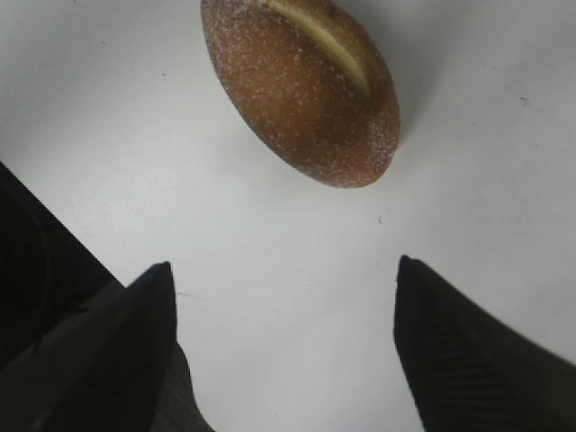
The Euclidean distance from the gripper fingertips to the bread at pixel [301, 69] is 9.3 cm.
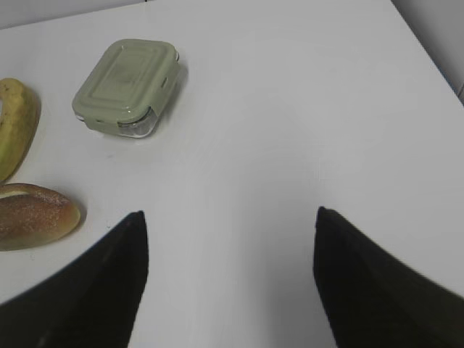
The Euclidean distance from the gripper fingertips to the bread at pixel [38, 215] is 29.9 cm.
